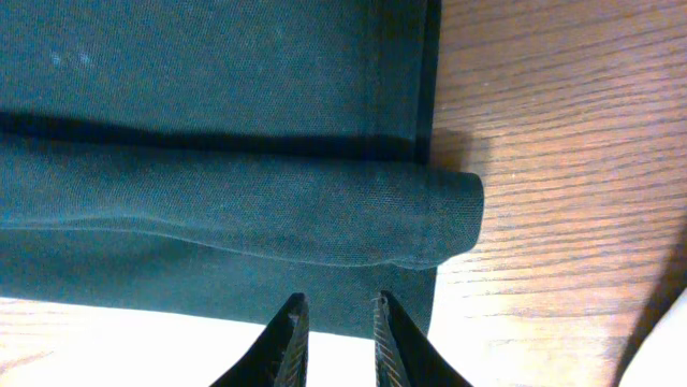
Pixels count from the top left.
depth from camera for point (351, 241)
0.13 meters
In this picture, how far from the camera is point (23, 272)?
0.17 meters
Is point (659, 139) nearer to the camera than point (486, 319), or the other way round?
point (659, 139)
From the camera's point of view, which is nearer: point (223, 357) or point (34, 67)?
point (34, 67)
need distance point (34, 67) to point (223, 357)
0.17 meters
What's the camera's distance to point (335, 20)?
0.12 meters
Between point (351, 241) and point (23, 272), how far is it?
0.17 meters
